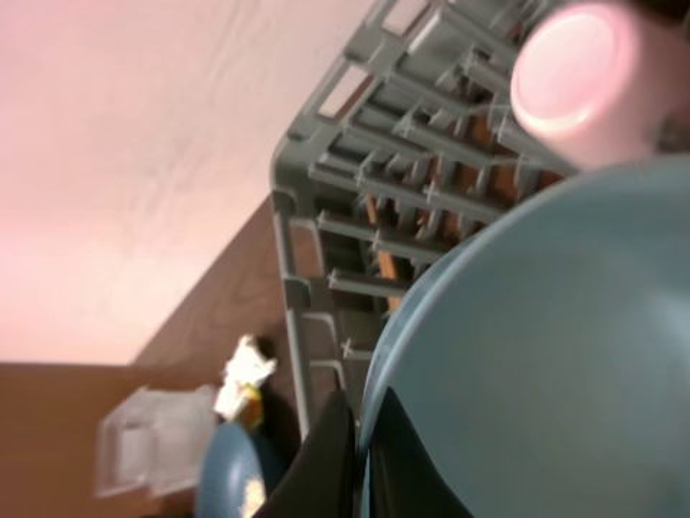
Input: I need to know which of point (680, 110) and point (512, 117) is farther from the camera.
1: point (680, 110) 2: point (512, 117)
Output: 2: point (512, 117)
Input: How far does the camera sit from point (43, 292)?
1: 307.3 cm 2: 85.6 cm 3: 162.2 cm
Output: 2: 85.6 cm
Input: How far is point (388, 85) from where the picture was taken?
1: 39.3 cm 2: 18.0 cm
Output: 1: 39.3 cm
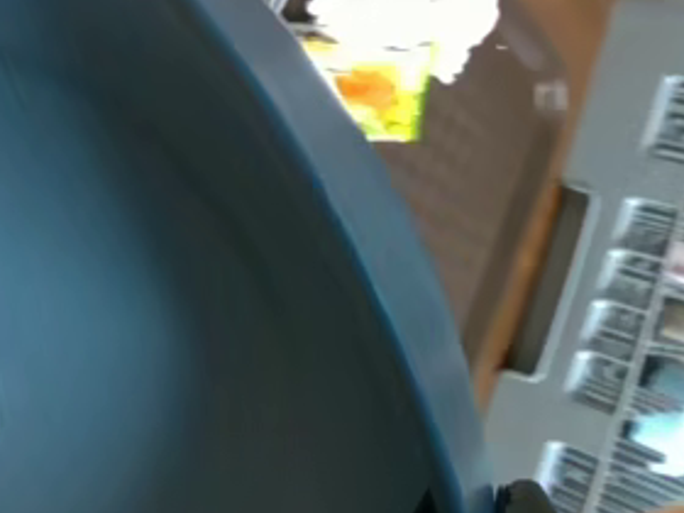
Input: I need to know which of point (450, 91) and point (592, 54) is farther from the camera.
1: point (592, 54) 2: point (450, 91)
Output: 1: point (592, 54)
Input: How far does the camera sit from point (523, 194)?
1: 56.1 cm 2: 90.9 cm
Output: 1: 56.1 cm
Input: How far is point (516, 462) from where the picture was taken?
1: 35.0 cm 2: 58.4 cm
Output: 2: 58.4 cm
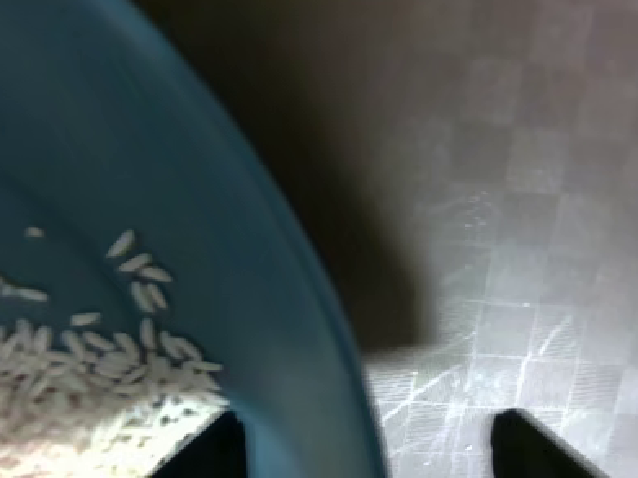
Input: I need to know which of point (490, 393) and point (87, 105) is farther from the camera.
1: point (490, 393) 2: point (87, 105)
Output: 1: point (490, 393)
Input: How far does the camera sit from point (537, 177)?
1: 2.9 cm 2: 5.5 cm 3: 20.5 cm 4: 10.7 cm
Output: 4: 10.7 cm
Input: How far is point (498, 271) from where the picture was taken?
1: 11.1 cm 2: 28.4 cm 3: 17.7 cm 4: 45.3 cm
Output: 1: 11.1 cm
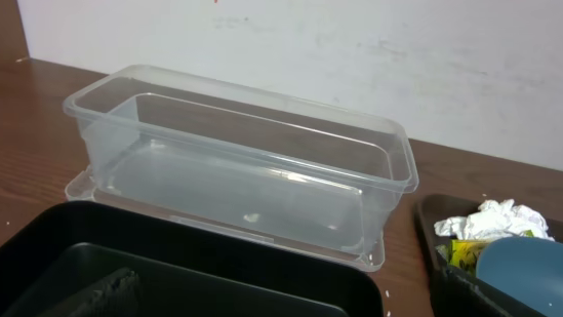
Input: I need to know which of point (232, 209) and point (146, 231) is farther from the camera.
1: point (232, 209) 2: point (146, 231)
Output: 1: point (232, 209)
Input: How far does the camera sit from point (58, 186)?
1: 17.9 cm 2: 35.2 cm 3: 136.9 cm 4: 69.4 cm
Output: 2: 35.2 cm
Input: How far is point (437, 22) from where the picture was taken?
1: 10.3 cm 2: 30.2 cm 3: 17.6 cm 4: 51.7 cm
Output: 4: 51.7 cm
